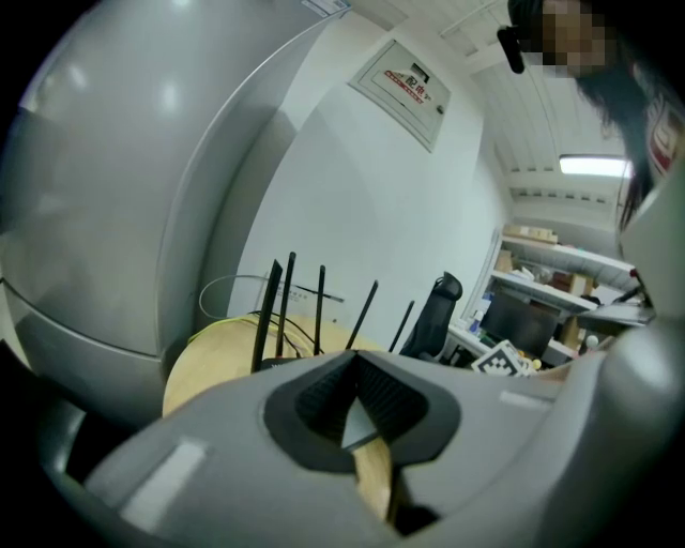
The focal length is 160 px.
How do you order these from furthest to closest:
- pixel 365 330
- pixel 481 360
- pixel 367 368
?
1. pixel 365 330
2. pixel 481 360
3. pixel 367 368

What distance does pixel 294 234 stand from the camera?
50.4cm

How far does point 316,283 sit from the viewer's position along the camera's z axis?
0.57 m

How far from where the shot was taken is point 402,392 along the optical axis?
0.204 feet

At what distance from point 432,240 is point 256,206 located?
815 millimetres

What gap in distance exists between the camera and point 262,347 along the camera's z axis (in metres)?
0.17

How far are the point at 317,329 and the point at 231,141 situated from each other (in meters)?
0.51

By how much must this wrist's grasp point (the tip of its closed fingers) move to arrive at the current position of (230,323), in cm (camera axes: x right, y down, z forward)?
(-27.6, 6.9, 20.7)

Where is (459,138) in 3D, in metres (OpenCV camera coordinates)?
(0.639, -0.753, 0.645)

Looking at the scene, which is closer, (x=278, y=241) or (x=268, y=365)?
(x=268, y=365)

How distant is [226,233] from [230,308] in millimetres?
312

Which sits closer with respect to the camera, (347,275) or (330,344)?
(330,344)

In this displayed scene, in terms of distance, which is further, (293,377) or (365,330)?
(365,330)

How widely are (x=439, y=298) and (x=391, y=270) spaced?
60.0 centimetres

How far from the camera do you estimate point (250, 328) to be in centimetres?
34.1

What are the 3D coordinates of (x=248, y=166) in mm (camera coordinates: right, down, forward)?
(-402, -430, 534)

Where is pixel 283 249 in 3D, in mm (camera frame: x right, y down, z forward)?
(-207, -69, 501)

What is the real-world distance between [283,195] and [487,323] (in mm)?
1801

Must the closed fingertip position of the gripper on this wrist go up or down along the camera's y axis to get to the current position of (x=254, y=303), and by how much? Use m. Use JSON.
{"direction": "down", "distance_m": 0.057}

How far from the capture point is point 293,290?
21.14 inches

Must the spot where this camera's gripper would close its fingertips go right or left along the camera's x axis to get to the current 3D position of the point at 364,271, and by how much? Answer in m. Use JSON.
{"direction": "right", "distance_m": 0.061}

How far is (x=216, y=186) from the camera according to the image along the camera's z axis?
14.47 inches

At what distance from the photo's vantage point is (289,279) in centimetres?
23.1

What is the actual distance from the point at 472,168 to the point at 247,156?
120.2 cm

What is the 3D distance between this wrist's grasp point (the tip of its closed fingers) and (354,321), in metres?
0.59

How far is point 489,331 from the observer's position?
1141mm

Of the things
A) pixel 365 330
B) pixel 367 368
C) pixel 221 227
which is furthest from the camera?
pixel 365 330
